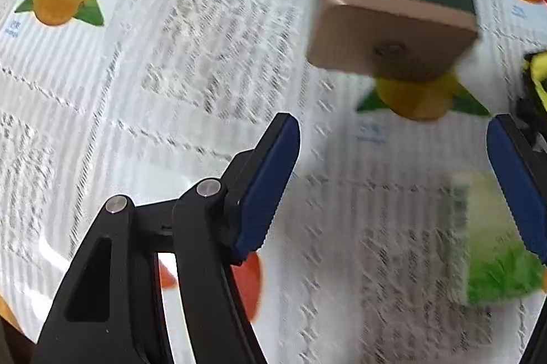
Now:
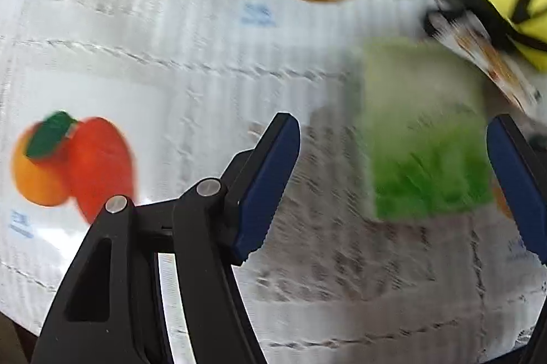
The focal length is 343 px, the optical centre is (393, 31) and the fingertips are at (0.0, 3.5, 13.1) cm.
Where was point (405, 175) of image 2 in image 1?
[489, 273]
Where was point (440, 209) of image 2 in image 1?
[509, 294]
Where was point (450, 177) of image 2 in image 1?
[519, 272]
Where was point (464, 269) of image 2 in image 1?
[512, 334]
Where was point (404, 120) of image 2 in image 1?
[495, 233]
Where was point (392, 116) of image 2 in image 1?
[486, 230]
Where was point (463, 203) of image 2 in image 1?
[524, 289]
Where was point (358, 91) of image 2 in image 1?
[459, 209]
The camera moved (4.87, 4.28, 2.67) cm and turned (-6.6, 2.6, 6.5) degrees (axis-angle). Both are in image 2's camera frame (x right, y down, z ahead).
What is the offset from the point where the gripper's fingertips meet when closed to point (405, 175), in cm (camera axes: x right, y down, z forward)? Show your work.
Match in image 1: (489, 273)
Lens distortion: too large to triangulate
Depth ≈ 12.0 cm
Right of the camera ≈ 0.5 cm
Down from the camera ≈ 5.4 cm
From the fingertips = (right, down, depth) - fingertips = (0.5, 5.4, 12.0) - (0.0, 3.5, 13.1) = (0.5, 1.9, -1.1) cm
Between the fingers? maybe
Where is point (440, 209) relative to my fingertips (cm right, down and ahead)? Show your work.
Match in image 1: (509, 294)
Lens distortion: too large to triangulate
Depth ≈ 12.1 cm
Right of the camera ≈ 1.9 cm
Down from the camera ≈ 7.0 cm
From the fingertips = (right, down, depth) - fingertips = (1.9, 7.0, 12.1) - (0.0, 3.5, 13.1) = (1.9, 3.5, -1.0) cm
Between the fingers? no
